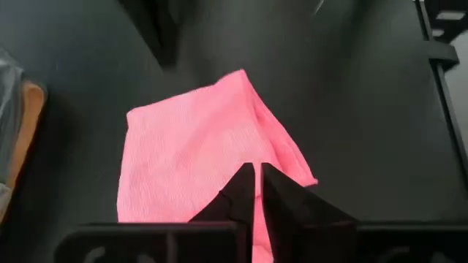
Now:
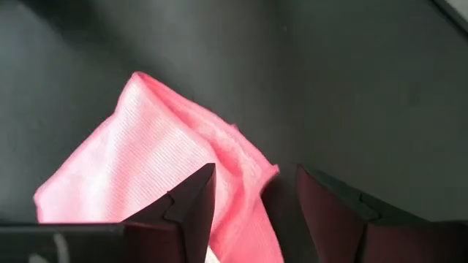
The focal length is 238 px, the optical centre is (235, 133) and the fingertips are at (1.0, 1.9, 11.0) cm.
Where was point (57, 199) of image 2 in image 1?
[145, 124]
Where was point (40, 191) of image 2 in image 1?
[134, 111]
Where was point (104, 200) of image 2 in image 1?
[177, 153]
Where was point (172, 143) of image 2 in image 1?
[245, 129]
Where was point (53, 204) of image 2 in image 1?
[141, 128]
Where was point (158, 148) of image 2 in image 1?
[234, 126]
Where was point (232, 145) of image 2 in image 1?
[289, 151]
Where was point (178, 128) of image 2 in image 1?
[252, 120]
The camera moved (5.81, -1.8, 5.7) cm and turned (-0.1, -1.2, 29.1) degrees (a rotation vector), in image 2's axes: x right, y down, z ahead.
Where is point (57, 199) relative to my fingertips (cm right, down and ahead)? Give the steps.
Match in image 1: (145, 124)
Lens distortion: small
With the camera's turn undone = (145, 124) rotated by (0.1, 1.2, -29.1) degrees = (157, 167)
Parallax in x = 157 − 57 = 100 px
Pixels from centre = 157 − 235 = -78 px
Depth = (focal length × move right − pixels from centre × move ahead) / parallax = (238 × 5.81 − (-78) × 5.7) / 100 = (1382.78 − (-444.6)) / 100 = 1827.38 / 100 = 18.3 cm
Right of the camera ≈ -14.0 cm
Down from the camera ≈ 5.1 cm
Offset = (right, down, depth) − fingertips = (-14.0, 5.1, 18.3) − (1.0, 1.9, 11.0) = (-15.0, 3.2, 7.3) cm
Would closing now pinch that exact spot? no
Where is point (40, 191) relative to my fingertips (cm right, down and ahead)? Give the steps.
Match in image 1: (134, 111)
Lens distortion: small
With the camera's turn undone = (134, 111) rotated by (0.1, 1.2, -29.1) degrees = (142, 161)
Parallax in x = 142 − 40 = 102 px
Pixels from centre = 142 − 235 = -93 px
Depth = (focal length × move right − pixels from centre × move ahead) / parallax = (238 × 5.81 − (-93) × 5.7) / 102 = (1382.78 − (-530.1)) / 102 = 1912.88 / 102 = 18.8 cm
Right of the camera ≈ -15.7 cm
Down from the camera ≈ 4.6 cm
Offset = (right, down, depth) − fingertips = (-15.7, 4.6, 18.8) − (1.0, 1.9, 11.0) = (-16.7, 2.7, 7.8) cm
Would closing now pinch that exact spot? no
